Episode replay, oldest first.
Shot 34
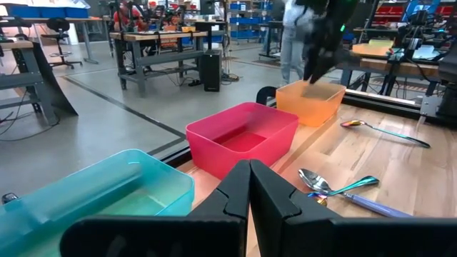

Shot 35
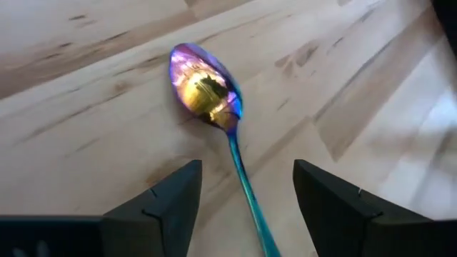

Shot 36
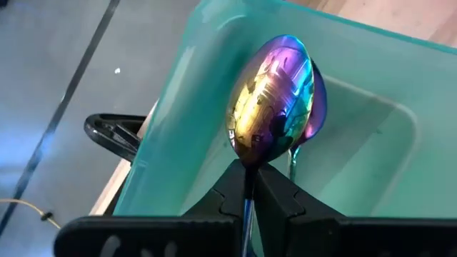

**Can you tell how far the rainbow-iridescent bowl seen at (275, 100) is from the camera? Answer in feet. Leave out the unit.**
0.3

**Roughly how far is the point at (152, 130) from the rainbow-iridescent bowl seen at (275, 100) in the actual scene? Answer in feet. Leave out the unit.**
0.2

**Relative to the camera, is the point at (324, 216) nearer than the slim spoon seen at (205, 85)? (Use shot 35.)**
Yes.

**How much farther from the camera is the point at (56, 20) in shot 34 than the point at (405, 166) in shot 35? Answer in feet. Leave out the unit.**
10.5

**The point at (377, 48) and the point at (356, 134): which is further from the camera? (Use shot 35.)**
point at (377, 48)

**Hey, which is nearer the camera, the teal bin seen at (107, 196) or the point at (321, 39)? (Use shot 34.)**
teal bin seen at (107, 196)

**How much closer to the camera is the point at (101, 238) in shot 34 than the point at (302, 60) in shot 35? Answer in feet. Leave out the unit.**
0.4

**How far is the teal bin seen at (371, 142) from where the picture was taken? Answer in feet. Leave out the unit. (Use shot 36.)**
0.4

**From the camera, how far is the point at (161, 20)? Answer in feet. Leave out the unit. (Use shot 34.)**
10.8

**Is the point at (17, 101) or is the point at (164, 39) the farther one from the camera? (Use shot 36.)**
point at (17, 101)

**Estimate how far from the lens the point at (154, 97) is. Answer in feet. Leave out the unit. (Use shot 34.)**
11.5

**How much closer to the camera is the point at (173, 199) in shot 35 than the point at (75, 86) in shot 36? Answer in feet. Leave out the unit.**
4.8

